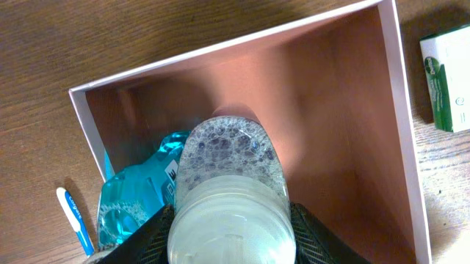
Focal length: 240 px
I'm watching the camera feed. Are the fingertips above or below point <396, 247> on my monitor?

Above

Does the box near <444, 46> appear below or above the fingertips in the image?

Above

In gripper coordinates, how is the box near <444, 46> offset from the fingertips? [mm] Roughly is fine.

Right 173 millimetres; up 50 millimetres; forward 137 millimetres

